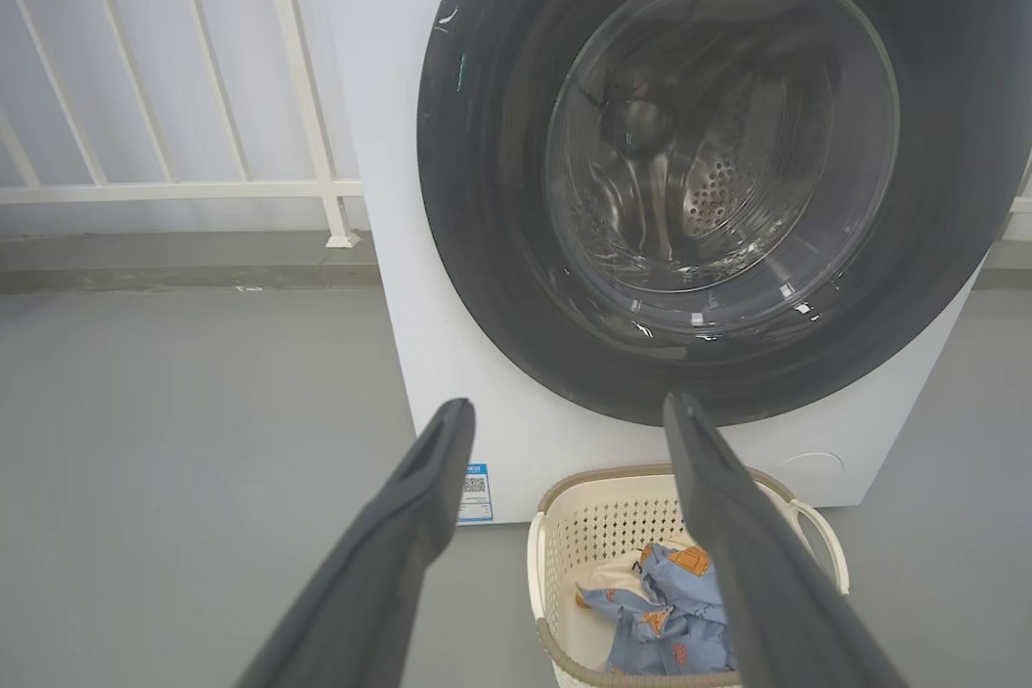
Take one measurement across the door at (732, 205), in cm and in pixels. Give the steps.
Physical size ≈ 46.1 cm
Edges: (425, 205), (1010, 205)
Apparent size = 1010 - 425 = 585 px
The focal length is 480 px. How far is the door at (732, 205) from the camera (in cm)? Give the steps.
Depth = focal length × physical size / apparent size = 480 × 46.1 / 585 = 37.8 cm
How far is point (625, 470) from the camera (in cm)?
54.6
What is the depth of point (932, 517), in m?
0.65
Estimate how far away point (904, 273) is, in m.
0.42
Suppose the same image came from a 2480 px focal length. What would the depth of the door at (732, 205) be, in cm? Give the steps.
Depth = focal length × physical size / apparent size = 2480 × 46.1 / 585 = 195.4 cm
